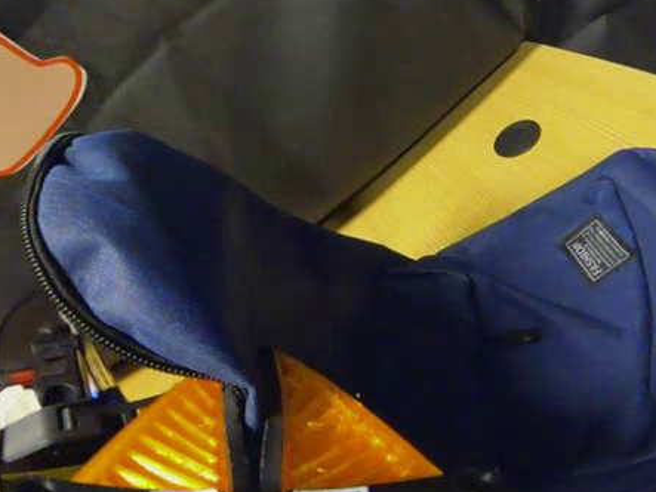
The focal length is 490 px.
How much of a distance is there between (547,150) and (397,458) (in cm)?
43.4

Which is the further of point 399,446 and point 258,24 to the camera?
point 258,24

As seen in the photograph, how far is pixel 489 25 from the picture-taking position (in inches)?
19.32

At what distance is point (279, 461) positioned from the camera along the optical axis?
0.091m

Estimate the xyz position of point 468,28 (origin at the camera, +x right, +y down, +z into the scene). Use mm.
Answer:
(174, -275, 481)

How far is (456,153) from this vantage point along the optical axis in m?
0.522

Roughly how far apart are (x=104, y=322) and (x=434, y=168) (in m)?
0.466

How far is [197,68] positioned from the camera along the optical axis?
397mm

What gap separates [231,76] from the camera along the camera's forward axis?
412 millimetres

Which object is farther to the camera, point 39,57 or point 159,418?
point 39,57

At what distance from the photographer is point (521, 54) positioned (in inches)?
21.80

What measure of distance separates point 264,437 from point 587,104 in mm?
495

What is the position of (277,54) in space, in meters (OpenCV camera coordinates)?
(-0.045, -0.207, 0.415)

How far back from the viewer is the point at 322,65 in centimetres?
43.7

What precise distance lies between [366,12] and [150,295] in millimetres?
426

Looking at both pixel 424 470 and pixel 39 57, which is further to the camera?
pixel 39 57

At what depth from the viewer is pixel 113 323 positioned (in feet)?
0.379

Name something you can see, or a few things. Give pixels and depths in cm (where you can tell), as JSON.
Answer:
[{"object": "schoolbag", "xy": [643, 322]}, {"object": "yellow table", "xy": [598, 114], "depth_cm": 41.9}]
